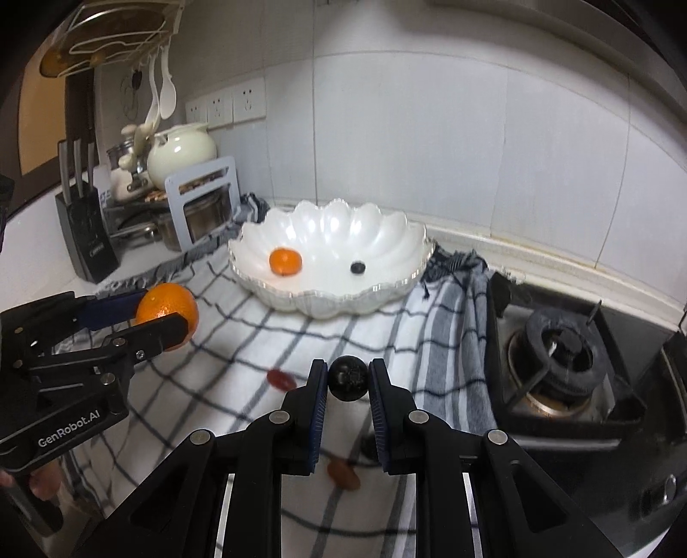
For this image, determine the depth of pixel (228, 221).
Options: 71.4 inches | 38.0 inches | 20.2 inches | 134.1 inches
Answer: 20.2 inches
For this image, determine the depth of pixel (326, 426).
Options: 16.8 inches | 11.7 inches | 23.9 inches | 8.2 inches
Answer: 8.2 inches
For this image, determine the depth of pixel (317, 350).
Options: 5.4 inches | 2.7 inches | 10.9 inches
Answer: 10.9 inches
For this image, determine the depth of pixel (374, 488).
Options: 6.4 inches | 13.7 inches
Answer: 6.4 inches
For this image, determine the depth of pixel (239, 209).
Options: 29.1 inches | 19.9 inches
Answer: 19.9 inches
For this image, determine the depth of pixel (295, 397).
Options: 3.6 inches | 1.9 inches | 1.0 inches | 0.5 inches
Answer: 3.6 inches
